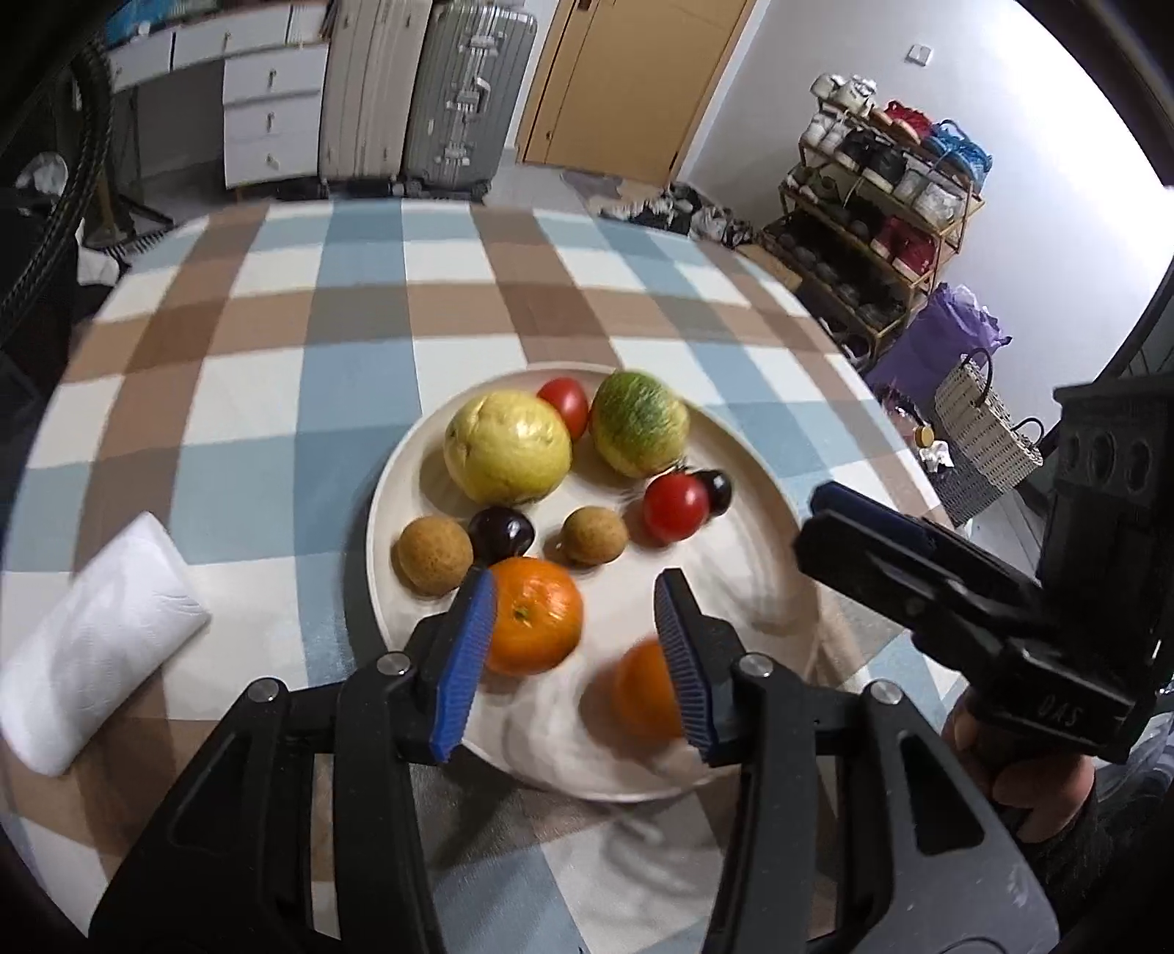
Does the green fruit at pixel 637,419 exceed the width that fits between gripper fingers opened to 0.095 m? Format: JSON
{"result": false}
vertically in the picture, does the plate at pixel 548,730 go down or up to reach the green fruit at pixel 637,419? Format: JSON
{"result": "up"}
